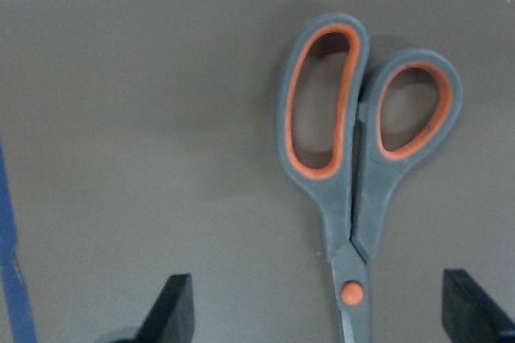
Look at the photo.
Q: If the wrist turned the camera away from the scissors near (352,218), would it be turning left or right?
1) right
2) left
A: 2
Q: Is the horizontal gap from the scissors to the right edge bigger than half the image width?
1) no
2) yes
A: 1
